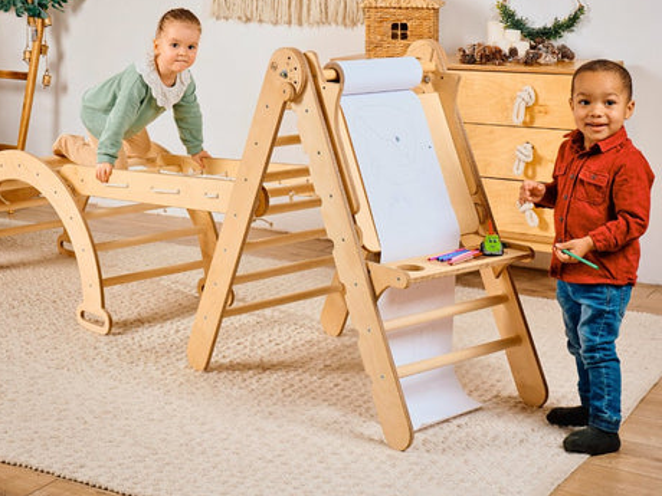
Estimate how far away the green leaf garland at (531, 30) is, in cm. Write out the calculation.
Endpoints: (496, 10), (585, 13)
True span ≈ 31.7 cm
Span in the image = √((585 - 496)² + (13 - 10)²) = 89 px
Focal length ≈ 1040 px
Distance from the camera = focal length · true span / span in the image = 1040 · 31.7 / 89 = 370.4 cm
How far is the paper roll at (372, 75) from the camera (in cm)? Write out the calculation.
Endpoints: (342, 78), (422, 72)
True span ≈ 19.2 cm
Span in the image = √((422 - 342)² + (78 - 72)²) = 80 px
Distance from the camera = focal length · true span / span in the image = 1040 · 19.2 / 80 = 249.6 cm
